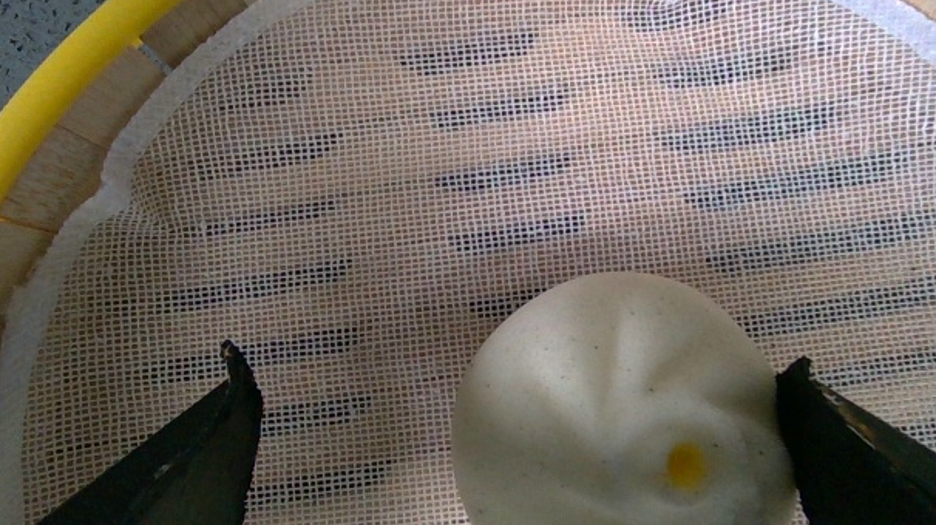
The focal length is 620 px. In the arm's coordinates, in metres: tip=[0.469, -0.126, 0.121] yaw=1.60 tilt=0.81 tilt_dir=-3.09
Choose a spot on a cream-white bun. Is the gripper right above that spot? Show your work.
Cream-white bun: pixel (621, 447)
Spot straight below the gripper: (511, 392)
Gap right in the picture ≈ 0.014 m
Gap up in the picture ≈ -0.008 m
Picture right, in the arm's axes = (cos(yaw), sin(yaw)) = (cos(1.60), sin(1.60)) = (-0.029, 1.000)
Picture up, in the arm's axes = (-sin(yaw), cos(yaw)) = (-1.000, -0.029)
Move = gap right · picture right + gap up · picture up = 0.014 · (-0.029, 1.000) + (-0.008) · (-1.000, -0.029) = (0.008, 0.014) m
Target = tip + move = (0.469, -0.126) + (0.008, 0.014) = (0.477, -0.112) m
Distance to move = √(0.008² + 0.014²) = 0.016 m
Lined up (within 0.02 m)? 0.016 < 0.02, so yes
